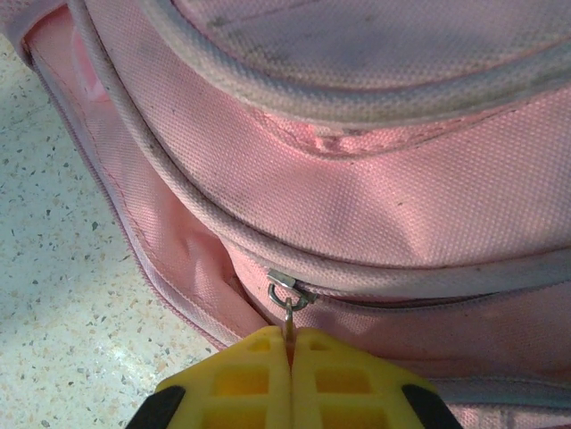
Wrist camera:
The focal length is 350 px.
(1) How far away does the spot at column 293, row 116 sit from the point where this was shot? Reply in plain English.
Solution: I'd estimate 6.6 centimetres.
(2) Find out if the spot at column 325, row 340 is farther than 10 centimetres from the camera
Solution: No
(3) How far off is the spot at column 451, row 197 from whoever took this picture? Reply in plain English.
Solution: It's about 6.5 centimetres away.
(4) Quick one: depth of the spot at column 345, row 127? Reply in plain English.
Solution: It's roughly 6.4 centimetres from the lens.
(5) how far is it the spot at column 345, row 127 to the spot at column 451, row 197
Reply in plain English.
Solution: My estimate is 2.4 centimetres.
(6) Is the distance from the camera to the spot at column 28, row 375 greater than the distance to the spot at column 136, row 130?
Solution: Yes
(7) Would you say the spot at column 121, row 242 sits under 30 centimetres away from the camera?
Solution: Yes
